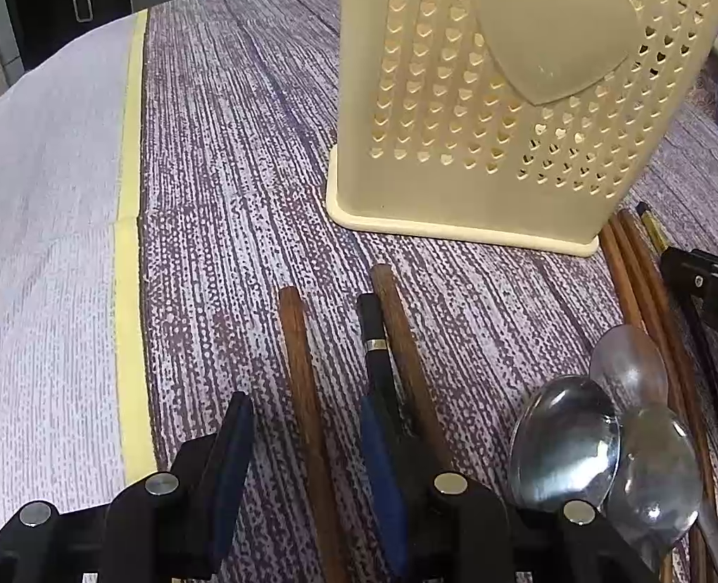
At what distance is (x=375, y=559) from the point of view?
0.337 feet

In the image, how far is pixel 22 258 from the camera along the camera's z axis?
0.147m

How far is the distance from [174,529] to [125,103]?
258 millimetres

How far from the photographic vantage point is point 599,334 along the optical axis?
0.158 m

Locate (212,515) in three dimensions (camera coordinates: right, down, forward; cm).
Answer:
(-2.5, 4.0, 6.6)

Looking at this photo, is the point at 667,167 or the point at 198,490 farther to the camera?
the point at 667,167

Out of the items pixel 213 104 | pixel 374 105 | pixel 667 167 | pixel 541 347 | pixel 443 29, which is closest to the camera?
pixel 443 29

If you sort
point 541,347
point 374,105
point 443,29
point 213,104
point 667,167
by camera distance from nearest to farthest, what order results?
1. point 443,29
2. point 374,105
3. point 541,347
4. point 213,104
5. point 667,167

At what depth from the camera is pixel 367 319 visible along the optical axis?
147 mm

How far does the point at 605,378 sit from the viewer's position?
0.139 metres

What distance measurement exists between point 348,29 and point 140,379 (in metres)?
0.128

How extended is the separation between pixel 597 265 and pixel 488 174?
0.077 metres

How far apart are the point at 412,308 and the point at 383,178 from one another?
4.9cm

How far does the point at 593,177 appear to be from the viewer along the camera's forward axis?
0.151m

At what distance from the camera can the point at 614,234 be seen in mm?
195

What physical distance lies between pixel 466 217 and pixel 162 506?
0.494 ft

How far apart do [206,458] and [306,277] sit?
0.087m

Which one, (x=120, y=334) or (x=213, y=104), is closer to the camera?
(x=120, y=334)

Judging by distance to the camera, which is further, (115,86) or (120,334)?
(115,86)

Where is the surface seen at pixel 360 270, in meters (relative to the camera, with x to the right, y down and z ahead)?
(0.001, -0.008, 0.163)

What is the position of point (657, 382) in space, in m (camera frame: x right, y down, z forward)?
(0.114, 0.033, 0.133)

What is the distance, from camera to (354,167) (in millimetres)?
156

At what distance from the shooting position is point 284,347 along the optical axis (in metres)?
0.139
